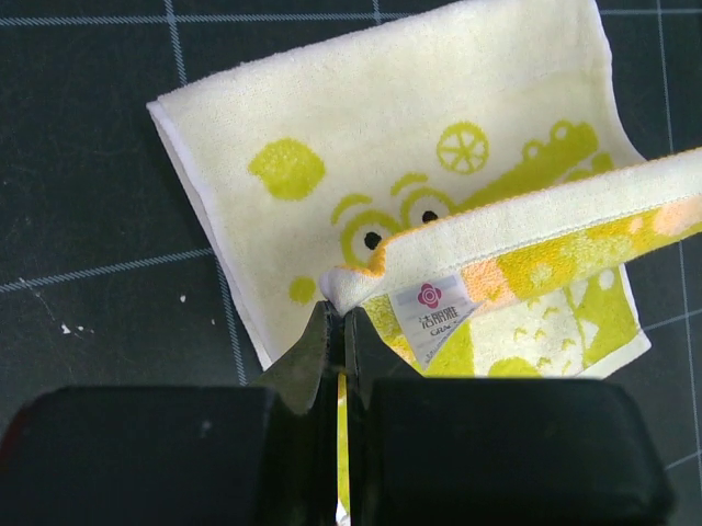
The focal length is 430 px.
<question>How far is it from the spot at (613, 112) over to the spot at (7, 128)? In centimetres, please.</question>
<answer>Close to 31.7 centimetres.</answer>
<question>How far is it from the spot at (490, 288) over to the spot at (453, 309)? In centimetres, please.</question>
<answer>Close to 1.9 centimetres.</answer>
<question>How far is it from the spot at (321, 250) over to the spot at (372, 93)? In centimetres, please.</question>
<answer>Close to 8.5 centimetres.</answer>
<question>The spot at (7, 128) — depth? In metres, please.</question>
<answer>Somewhere near 0.177 metres.</answer>
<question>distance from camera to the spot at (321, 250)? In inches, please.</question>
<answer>8.4 inches or so.</answer>
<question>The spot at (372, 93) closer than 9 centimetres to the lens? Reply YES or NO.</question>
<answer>NO.</answer>
